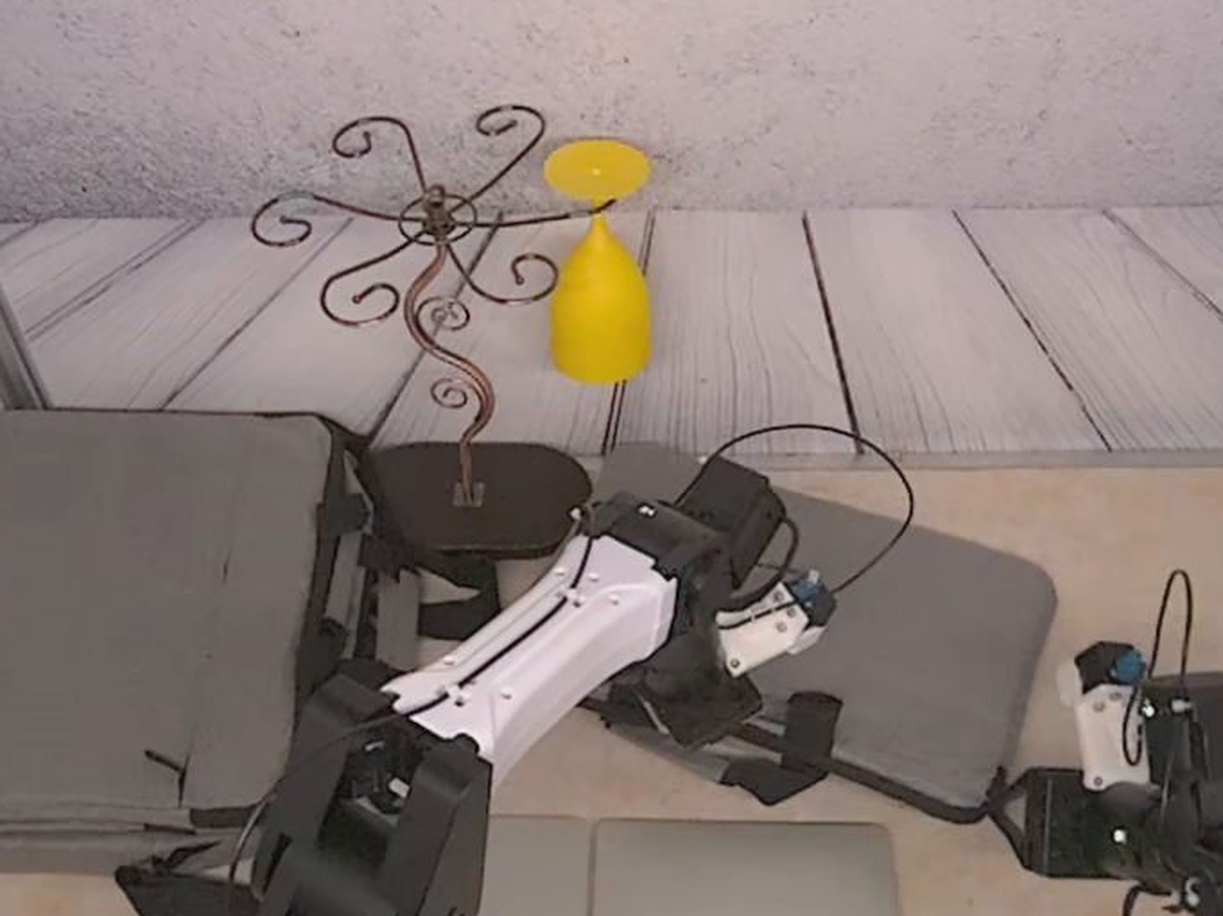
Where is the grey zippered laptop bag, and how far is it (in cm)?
(113, 633), 101.4 cm
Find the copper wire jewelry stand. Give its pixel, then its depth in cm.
(465, 495), 118.8 cm
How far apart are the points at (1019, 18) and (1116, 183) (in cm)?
16.8
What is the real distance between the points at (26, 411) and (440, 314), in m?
0.421
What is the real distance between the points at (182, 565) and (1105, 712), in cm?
68.6
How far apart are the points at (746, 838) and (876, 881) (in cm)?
9.5
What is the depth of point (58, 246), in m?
1.100
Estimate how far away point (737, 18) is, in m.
0.961
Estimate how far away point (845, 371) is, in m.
1.206
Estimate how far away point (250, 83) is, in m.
0.995
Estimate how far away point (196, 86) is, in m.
0.999
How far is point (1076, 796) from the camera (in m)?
0.833
